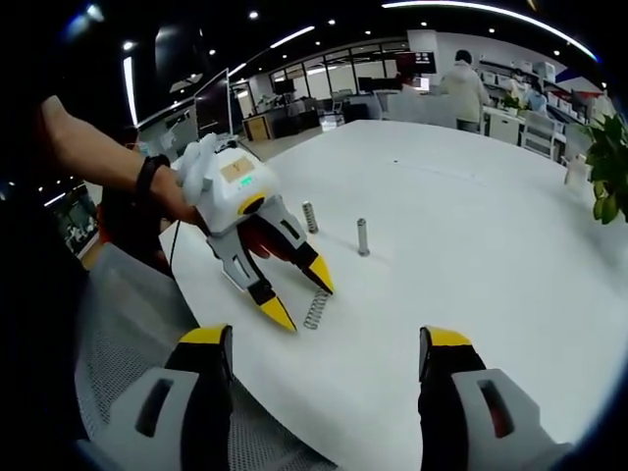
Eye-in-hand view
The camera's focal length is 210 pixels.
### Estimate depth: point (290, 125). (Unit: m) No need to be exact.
Roughly 4.69m.

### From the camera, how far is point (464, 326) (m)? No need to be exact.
I'd say 0.18m.

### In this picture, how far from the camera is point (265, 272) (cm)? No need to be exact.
It's roughly 31cm from the lens.

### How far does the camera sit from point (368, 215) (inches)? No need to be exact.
It's roughly 15in from the lens.

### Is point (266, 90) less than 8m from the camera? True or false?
true

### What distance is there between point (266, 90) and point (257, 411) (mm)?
Approximately 6988mm.

